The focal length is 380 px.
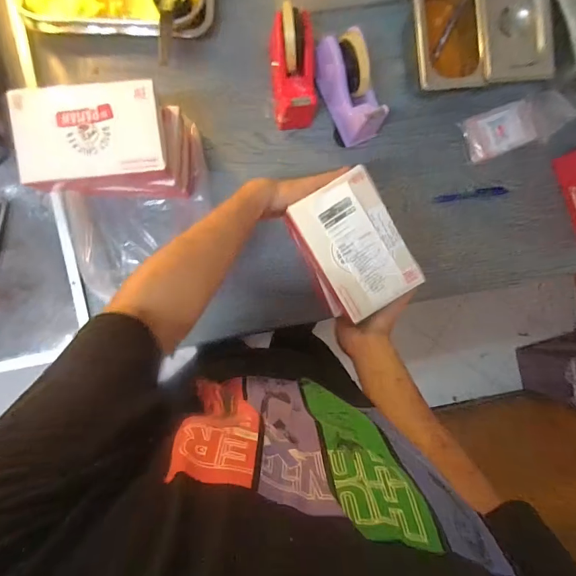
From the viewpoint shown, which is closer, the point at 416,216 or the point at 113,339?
the point at 113,339

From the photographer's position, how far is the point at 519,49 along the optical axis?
60.5 cm

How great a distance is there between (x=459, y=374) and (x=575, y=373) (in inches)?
15.21

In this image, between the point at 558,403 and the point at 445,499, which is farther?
the point at 558,403

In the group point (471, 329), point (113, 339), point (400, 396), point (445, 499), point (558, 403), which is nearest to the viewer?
point (445, 499)

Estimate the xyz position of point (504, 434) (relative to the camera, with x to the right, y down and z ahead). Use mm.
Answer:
(823, 559, 1484)

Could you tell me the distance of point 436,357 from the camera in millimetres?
1579

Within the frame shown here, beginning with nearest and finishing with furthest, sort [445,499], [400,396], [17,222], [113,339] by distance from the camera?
[445,499], [113,339], [400,396], [17,222]

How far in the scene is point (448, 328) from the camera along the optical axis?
5.143 feet

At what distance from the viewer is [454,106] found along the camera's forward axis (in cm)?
67.0

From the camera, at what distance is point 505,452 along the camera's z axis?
1460 millimetres

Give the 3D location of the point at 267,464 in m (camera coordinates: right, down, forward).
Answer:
(-0.013, 0.113, 0.241)

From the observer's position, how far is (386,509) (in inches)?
9.58

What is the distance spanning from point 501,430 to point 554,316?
1.656 feet

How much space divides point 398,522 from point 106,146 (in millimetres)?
481

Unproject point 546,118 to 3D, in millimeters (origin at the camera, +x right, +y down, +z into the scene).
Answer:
(462, -304, 708)

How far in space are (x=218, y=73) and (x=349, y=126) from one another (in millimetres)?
250

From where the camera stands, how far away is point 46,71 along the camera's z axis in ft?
2.031

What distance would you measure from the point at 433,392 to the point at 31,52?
5.327ft

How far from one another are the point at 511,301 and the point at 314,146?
1.272m

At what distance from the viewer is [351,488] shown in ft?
0.853

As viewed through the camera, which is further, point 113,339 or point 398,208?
point 398,208

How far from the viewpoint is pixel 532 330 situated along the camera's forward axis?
157.9 centimetres
